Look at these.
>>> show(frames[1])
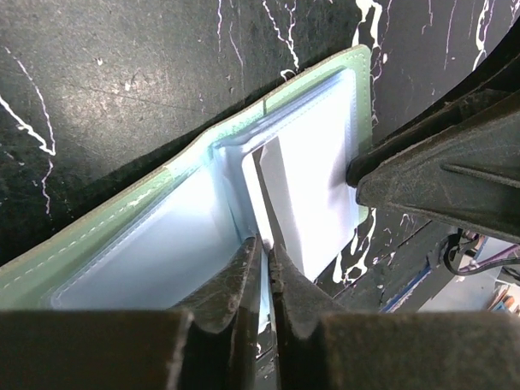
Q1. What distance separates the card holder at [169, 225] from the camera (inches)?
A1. 4.8

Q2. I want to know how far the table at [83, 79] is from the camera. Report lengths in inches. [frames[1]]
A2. 3.7

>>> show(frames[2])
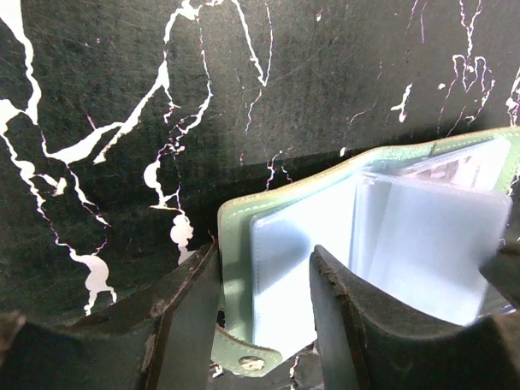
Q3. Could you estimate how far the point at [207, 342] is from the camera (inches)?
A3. 4.5

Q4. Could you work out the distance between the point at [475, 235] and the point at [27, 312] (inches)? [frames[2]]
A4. 6.5

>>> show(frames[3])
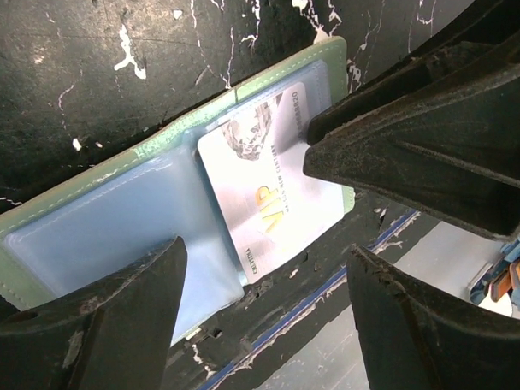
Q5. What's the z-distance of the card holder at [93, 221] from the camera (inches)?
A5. 4.9

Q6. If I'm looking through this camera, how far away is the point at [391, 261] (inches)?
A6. 13.0

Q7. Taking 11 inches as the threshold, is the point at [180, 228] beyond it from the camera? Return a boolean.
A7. false

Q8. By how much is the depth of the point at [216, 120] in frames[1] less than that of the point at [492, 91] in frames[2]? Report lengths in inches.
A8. 1.5

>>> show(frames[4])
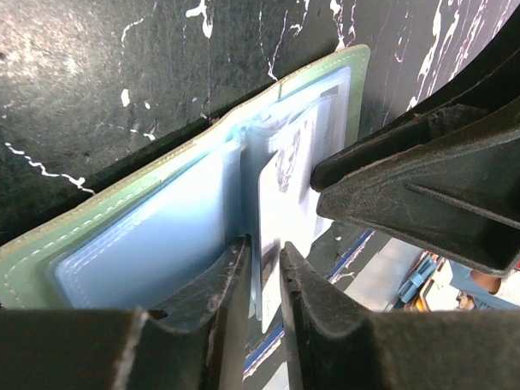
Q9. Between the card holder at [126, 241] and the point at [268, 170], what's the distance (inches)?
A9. 2.0

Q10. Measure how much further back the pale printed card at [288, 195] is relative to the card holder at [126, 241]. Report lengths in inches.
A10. 2.0

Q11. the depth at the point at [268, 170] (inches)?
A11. 5.0

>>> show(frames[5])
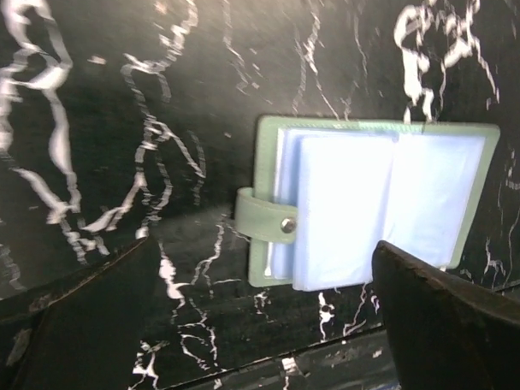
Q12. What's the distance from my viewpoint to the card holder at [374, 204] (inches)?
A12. 9.2

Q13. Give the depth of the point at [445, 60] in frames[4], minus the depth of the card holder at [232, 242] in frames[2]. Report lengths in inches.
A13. 6.7

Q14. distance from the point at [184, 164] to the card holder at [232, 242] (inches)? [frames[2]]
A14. 1.4

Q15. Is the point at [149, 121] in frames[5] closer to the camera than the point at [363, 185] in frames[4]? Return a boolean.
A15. false

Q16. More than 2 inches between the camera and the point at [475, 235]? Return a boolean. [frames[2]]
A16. true

